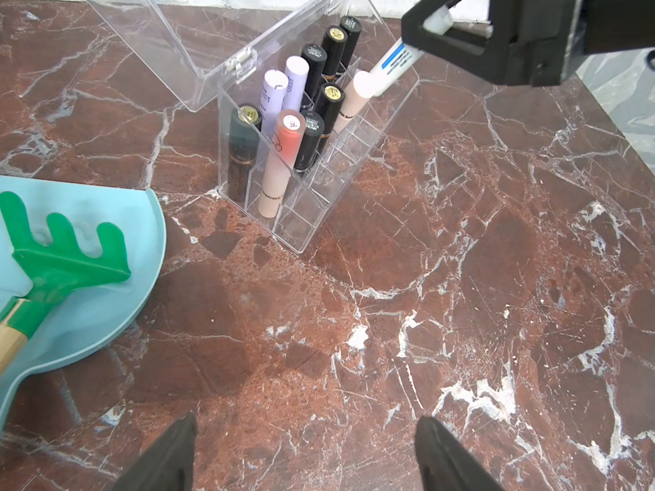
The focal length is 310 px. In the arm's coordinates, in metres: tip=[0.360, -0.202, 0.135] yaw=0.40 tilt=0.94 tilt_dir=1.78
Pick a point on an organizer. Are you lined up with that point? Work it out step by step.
Organizer: pixel (210, 49)
Spot straight below the gripper: (256, 425)
Offset right in the picture ~ -0.071 m
Offset up in the picture ~ 0.328 m
Picture right, in the arm's axes = (cos(yaw), sin(yaw)) = (cos(0.40), sin(0.40)) = (0.921, 0.389)
Picture up, in the arm's axes = (-sin(yaw), cos(yaw)) = (-0.389, 0.921)
Move = offset right * picture right + offset up * picture up = -0.071 * (0.921, 0.389) + 0.328 * (-0.389, 0.921) = (-0.193, 0.274) m
New position = tip + move = (0.360, -0.202) + (-0.193, 0.274) = (0.167, 0.072) m
Distance to move = sqrt((-0.193)**2 + 0.274**2) = 0.335 m
Lined up (within 0.02 m)? 0.335 >= 0.02, so no
